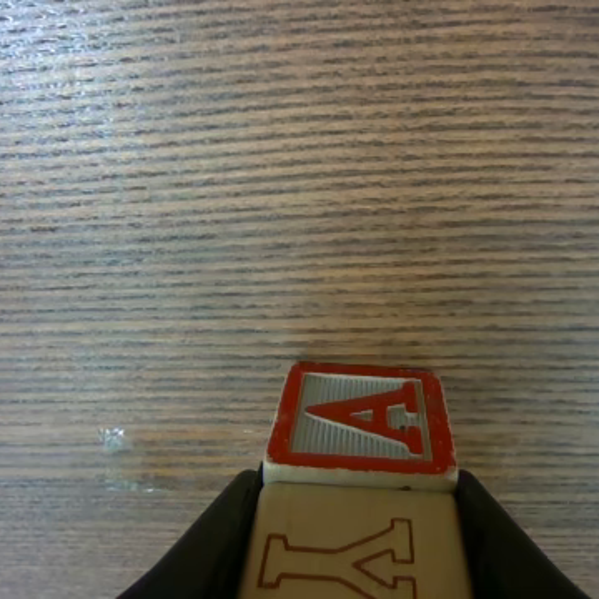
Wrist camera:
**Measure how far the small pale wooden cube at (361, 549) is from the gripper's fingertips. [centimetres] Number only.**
2.5

